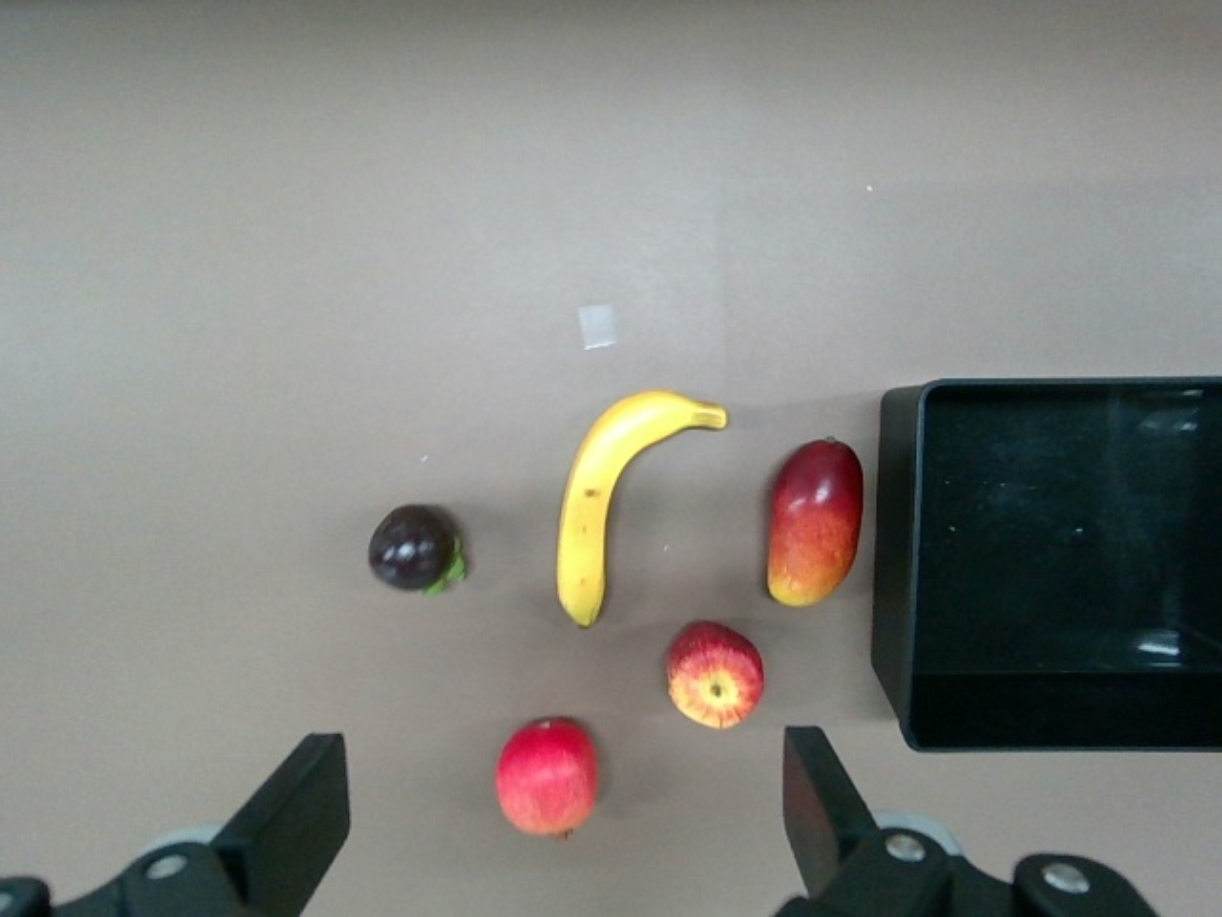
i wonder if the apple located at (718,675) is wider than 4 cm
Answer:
Yes
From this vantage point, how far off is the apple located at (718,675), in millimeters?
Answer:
Its depth is about 511 mm.
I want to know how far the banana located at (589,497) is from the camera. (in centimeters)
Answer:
It's roughly 52.1 cm from the lens.
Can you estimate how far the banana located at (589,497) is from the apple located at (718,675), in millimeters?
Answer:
Roughly 152 mm in a straight line.
